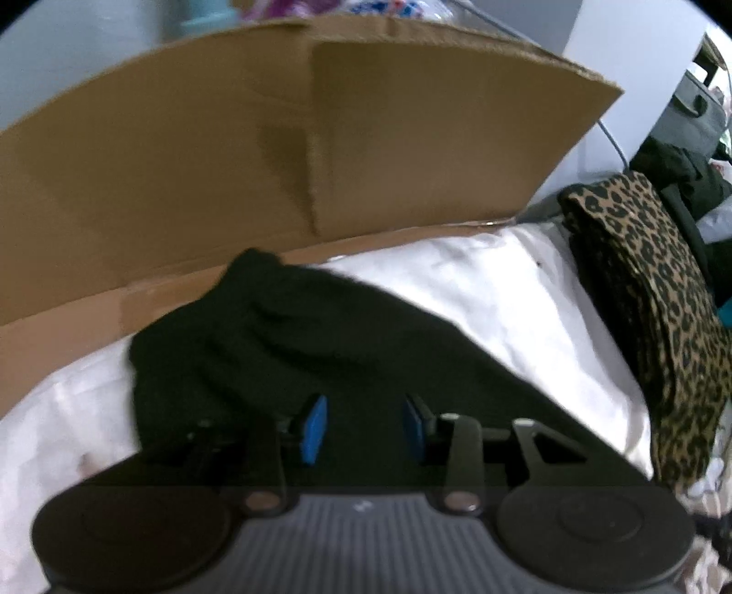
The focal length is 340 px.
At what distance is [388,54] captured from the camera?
151 millimetres

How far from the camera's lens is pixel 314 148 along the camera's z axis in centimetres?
22.8

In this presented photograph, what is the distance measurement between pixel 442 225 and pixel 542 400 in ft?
0.653

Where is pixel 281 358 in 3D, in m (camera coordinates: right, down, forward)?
(-0.053, 0.026, 0.216)

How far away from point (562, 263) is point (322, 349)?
0.254m

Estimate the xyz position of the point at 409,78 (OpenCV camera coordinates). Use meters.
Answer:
(0.029, -0.150, 0.171)

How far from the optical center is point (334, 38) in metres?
0.137

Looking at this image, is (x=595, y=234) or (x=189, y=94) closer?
(x=189, y=94)

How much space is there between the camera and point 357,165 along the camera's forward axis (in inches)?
9.87

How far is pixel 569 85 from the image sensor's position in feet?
0.535

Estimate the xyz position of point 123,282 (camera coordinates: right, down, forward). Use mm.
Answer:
(-260, -40, 302)

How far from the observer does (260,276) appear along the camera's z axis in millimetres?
225

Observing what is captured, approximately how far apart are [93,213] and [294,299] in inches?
9.14

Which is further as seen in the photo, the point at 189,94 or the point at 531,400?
the point at 531,400

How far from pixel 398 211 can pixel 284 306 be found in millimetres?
161

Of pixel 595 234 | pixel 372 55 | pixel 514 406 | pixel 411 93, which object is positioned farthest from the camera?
pixel 595 234

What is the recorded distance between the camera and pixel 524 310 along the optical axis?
277 millimetres

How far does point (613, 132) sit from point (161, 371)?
1.555ft

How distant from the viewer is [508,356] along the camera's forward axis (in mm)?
263

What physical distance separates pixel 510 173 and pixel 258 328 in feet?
0.853

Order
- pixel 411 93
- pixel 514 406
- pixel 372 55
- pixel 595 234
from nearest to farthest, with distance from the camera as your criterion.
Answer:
1. pixel 372 55
2. pixel 411 93
3. pixel 514 406
4. pixel 595 234

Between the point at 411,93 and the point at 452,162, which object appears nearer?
the point at 411,93

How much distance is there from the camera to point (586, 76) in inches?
5.94
